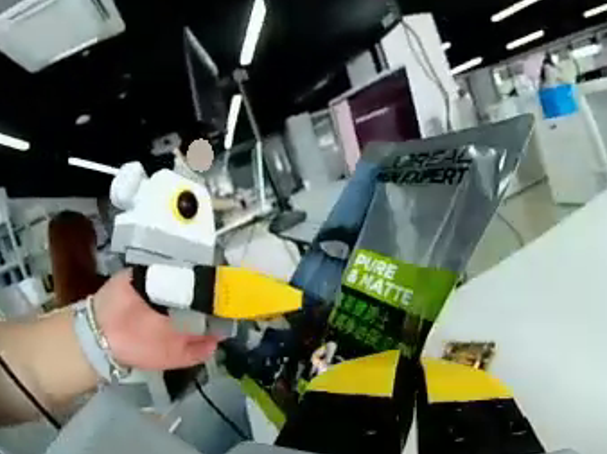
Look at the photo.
How much farther than the surface at x=430, y=424 is the gold sachet at pixel x=467, y=354 from the camera in centimetres?
=> My estimate is 29.8 cm.
Which sits closer to the camera, the surface at x=119, y=253 or the white table at pixel x=600, y=307, in this frame?
=> It's the surface at x=119, y=253.
Between the surface at x=523, y=187 and the surface at x=320, y=277, which is at greater depth?
=> Probably the surface at x=523, y=187.
Find how much deeper the surface at x=548, y=365 is than the surface at x=131, y=230 in this image. (in centimetres)
=> by 4.1 cm
depth from camera for the surface at x=315, y=144
(in centimetres)
=> Approximately 481.5 cm.
